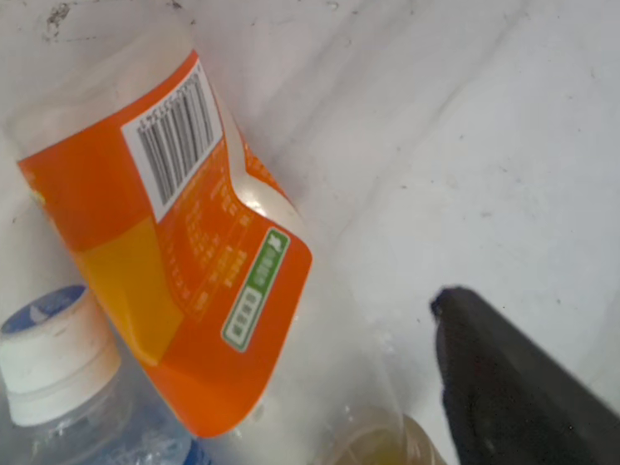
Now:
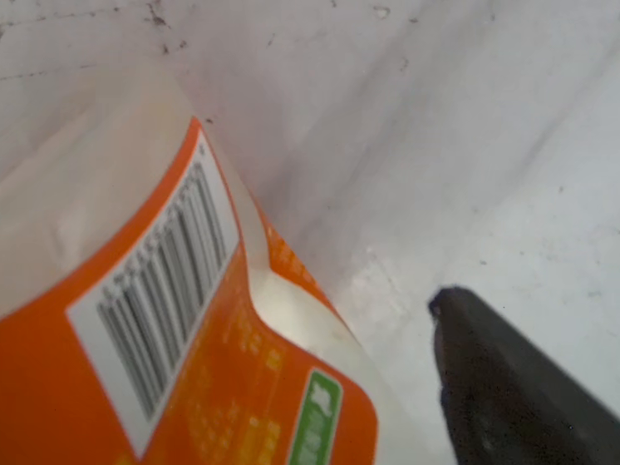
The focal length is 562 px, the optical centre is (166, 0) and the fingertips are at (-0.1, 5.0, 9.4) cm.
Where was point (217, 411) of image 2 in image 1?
[205, 235]
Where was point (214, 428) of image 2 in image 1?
[203, 244]
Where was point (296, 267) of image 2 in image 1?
[264, 174]
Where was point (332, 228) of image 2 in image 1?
[294, 156]
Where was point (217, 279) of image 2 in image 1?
[207, 151]
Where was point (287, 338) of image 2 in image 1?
[255, 210]
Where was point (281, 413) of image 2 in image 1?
[247, 247]
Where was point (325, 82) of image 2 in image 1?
[292, 53]
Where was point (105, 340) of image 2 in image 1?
[140, 148]
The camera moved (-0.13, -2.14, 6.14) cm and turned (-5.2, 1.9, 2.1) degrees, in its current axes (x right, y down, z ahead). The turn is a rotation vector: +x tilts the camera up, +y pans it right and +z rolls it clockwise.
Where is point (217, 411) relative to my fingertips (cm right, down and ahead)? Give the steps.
In image 1: (205, 235)
Lens distortion: small
Without the rotation = (205, 235) rotated by (5.2, -1.9, -2.1) degrees = (193, 176)
Disparity in y = 176 − 411 = -235 px
Pixels from centre = 176 − 0 = 176 px
Depth = (focal length × move down − pixels from centre × move ahead) / disparity = (562 × (-2.14) − 176 × 6.14) / (-235) = (-1202.68 − 1080.64) / (-235) = -2283.32 / (-235) = 9.7 cm
Right of the camera ≈ 0.9 cm
Down from the camera ≈ 6.6 cm
Offset = (right, down, depth) − fingertips = (0.9, 6.6, 9.7) − (-0.1, 5.0, 9.4) = (1.0, 1.6, 0.3) cm
If I closed now, would that point be between the fingertips? maybe
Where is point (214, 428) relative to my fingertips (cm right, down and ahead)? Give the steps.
In image 1: (203, 244)
Lens distortion: small
Without the rotation = (203, 244) rotated by (5.2, -1.9, -2.1) degrees = (191, 184)
Disparity in y = 184 − 428 = -244 px
Pixels from centre = 184 − 0 = 184 px
Depth = (focal length × move down − pixels from centre × move ahead) / disparity = (562 × (-2.14) − 184 × 6.14) / (-244) = (-1202.68 − 1129.76) / (-244) = -2332.44 / (-244) = 9.6 cm
Right of the camera ≈ 0.8 cm
Down from the camera ≈ 6.8 cm
Offset = (right, down, depth) − fingertips = (0.8, 6.8, 9.6) − (-0.1, 5.0, 9.4) = (0.9, 1.8, 0.2) cm
If I closed now, would that point be between the fingertips? maybe
